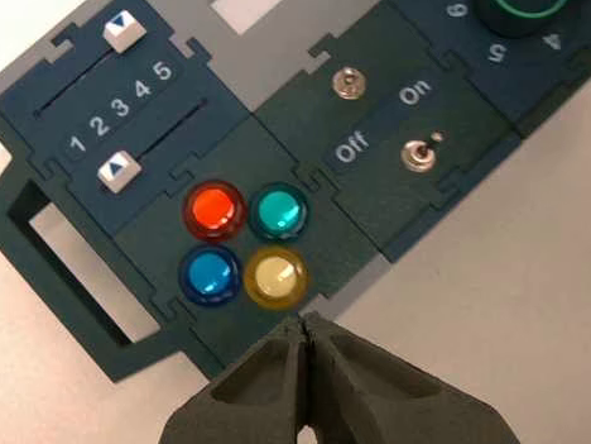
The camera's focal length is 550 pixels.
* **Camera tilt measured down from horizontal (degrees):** 81
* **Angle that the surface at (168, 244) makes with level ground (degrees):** 1
